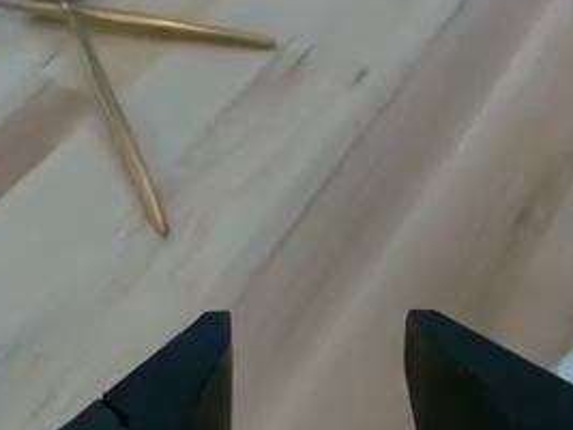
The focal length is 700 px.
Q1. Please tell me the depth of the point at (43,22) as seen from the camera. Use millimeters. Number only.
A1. 319

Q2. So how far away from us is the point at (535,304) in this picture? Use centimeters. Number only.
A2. 23.4

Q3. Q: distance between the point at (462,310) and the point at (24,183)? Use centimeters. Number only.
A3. 16.7

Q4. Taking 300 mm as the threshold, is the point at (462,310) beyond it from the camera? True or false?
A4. false

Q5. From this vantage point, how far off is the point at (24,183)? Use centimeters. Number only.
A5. 26.2

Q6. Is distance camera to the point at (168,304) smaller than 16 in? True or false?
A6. true

